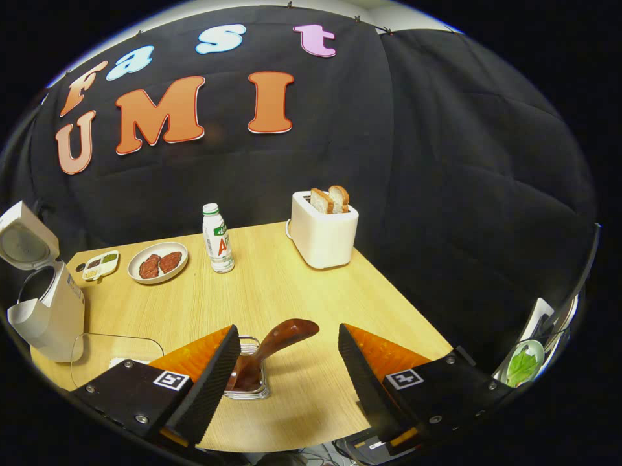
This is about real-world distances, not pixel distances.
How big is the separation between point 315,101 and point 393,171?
470 millimetres

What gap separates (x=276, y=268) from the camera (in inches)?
20.09

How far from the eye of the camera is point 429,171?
26.52 inches

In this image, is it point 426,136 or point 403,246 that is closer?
point 426,136

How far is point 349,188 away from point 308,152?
260mm

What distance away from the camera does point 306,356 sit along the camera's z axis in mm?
281

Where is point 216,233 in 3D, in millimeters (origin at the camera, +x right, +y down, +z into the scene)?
(-212, 2, 437)

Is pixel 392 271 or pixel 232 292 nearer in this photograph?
pixel 232 292

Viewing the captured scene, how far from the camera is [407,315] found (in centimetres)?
36.2

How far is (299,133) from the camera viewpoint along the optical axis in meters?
0.706

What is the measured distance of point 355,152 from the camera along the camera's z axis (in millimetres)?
818

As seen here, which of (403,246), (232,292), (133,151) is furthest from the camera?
(403,246)

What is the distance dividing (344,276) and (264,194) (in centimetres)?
48.5

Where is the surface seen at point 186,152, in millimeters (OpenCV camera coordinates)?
(-430, -331, 588)

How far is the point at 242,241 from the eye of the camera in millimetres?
640

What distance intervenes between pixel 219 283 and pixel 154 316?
18.5cm

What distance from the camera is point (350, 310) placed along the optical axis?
38.3 cm

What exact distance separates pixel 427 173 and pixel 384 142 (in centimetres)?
28.3

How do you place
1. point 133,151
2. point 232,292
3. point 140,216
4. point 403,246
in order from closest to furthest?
point 232,292 → point 133,151 → point 140,216 → point 403,246

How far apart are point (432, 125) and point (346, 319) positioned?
0.799 metres

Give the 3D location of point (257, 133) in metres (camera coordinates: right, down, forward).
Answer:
(-0.182, -0.408, 0.653)

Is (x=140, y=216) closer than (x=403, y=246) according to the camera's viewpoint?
Yes

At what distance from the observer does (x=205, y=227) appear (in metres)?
0.430
